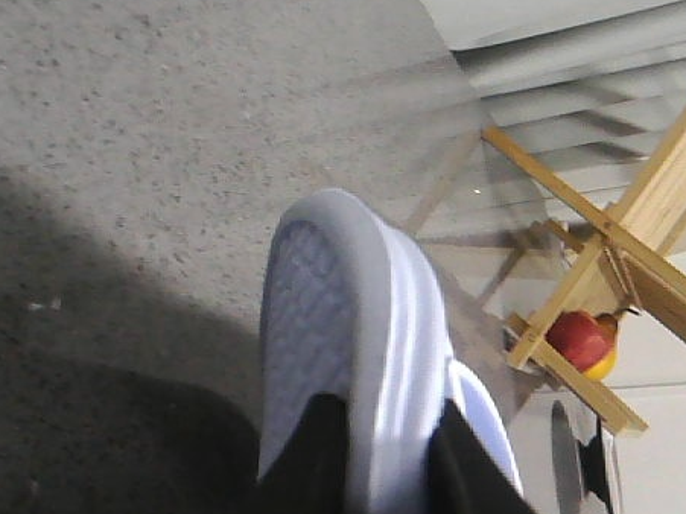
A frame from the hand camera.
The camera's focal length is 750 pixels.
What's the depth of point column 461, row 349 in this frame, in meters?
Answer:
0.692 meters
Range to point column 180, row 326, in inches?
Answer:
11.7 inches
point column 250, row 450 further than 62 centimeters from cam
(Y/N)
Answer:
N
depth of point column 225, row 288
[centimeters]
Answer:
33.3 centimeters
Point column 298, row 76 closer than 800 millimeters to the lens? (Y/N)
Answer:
Y
